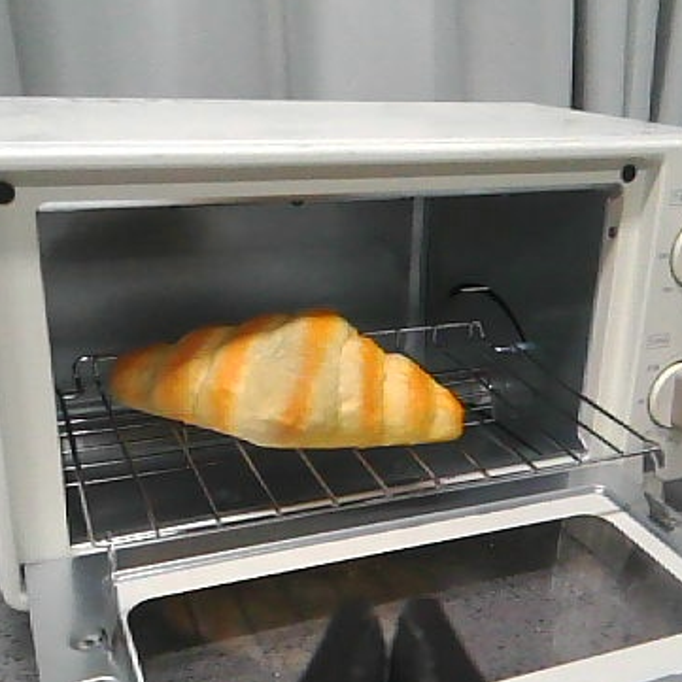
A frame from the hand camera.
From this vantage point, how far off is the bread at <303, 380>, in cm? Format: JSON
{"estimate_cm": 37.2}
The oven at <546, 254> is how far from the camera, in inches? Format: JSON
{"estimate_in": 19.4}
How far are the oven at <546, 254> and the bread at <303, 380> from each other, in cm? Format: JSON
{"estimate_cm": 18.3}
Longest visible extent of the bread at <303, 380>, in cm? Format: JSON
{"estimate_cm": 14.6}
